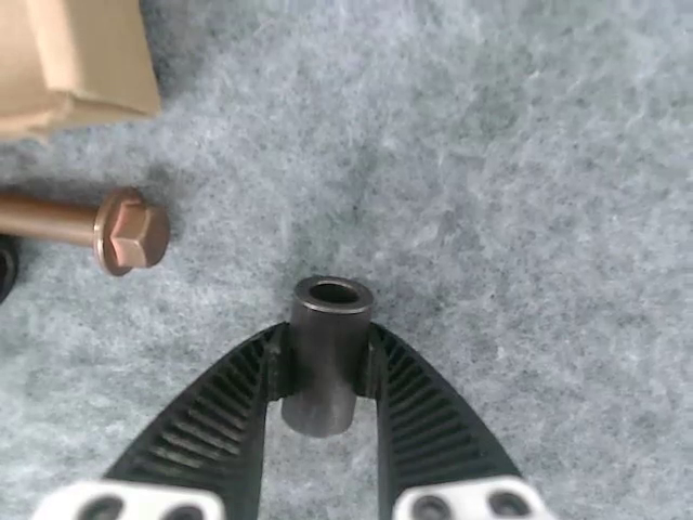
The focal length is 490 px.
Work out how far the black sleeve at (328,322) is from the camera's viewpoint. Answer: 10.9 centimetres
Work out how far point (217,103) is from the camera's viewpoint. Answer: 12.2 centimetres
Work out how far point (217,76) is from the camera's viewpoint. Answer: 12.1 centimetres
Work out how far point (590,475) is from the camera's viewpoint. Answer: 14.6 centimetres
